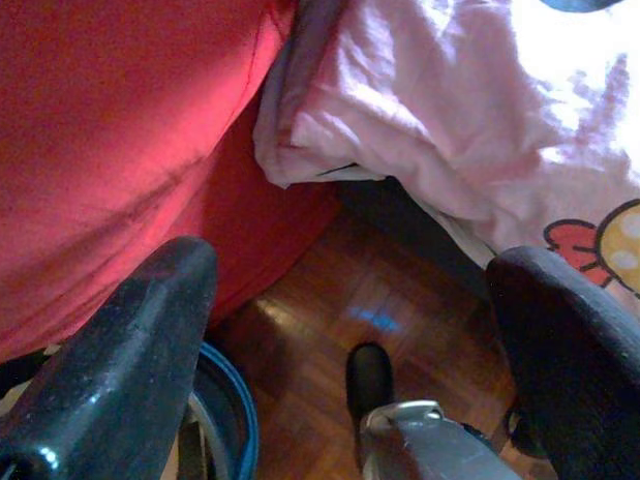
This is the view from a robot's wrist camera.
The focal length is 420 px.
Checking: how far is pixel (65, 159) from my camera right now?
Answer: I'd say 192 mm.
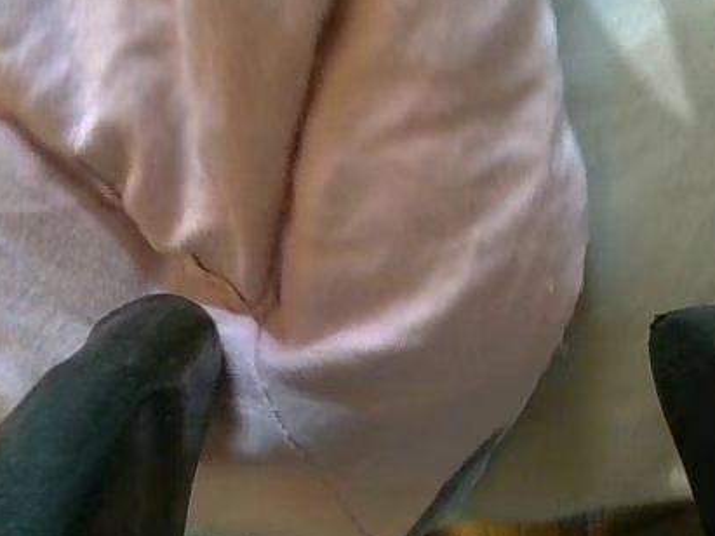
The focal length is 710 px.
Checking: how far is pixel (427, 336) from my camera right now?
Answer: I'd say 97 mm.
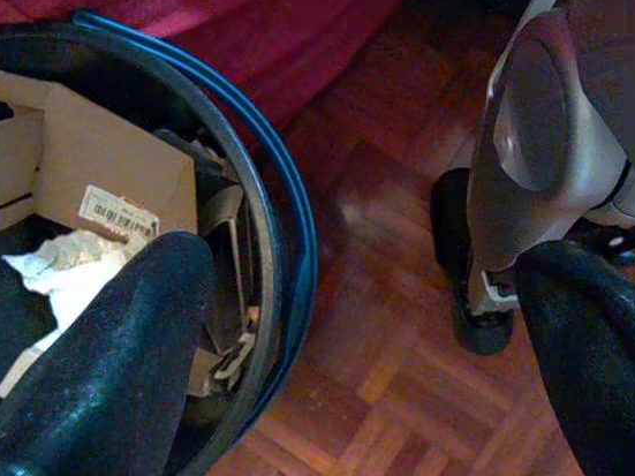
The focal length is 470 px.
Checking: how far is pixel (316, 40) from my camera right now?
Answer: I'd say 436 mm.
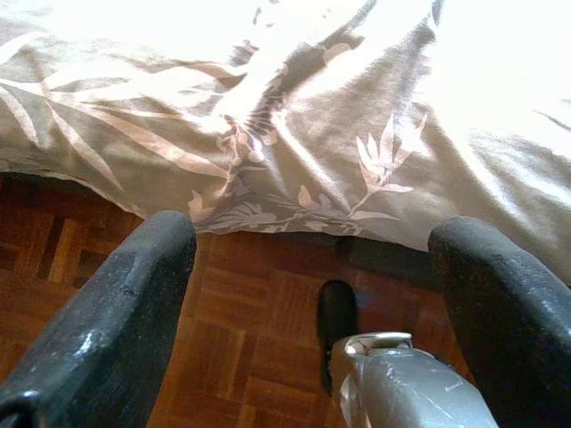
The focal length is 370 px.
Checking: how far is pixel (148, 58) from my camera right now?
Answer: I'd say 280 mm.
